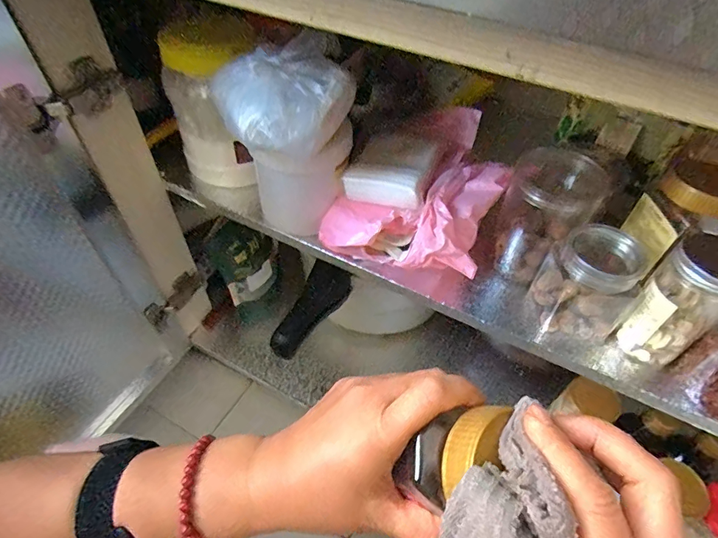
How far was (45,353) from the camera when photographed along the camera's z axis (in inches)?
29.87

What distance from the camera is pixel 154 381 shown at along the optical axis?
0.699 metres

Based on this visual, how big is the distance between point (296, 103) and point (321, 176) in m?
0.084

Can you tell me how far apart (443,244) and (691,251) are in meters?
0.242

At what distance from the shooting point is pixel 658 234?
16.30 inches

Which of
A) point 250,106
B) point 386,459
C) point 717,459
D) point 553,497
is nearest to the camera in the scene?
point 553,497

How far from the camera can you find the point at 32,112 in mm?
404

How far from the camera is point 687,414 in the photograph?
37.8 centimetres

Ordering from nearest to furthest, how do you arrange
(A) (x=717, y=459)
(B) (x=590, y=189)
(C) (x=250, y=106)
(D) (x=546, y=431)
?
(D) (x=546, y=431) → (C) (x=250, y=106) → (B) (x=590, y=189) → (A) (x=717, y=459)

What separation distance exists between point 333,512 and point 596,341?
32.2 centimetres

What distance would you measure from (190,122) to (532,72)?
0.426 m

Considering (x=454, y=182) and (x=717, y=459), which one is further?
(x=717, y=459)

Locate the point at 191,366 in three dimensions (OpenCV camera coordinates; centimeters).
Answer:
(-29.2, 17.0, 73.6)

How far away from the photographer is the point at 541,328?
42.5cm

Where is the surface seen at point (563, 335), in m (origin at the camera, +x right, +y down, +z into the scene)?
(0.204, 0.066, 0.420)

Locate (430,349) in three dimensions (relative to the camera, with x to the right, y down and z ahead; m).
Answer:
(0.128, 0.144, 0.758)

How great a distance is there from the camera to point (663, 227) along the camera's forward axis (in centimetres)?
41.0

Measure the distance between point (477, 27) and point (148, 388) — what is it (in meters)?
0.716

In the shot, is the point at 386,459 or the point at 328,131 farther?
the point at 328,131

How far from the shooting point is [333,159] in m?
0.438

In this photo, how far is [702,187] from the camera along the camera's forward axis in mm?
397

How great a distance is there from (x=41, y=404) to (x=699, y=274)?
1.000 meters

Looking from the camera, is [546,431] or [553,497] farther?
[546,431]
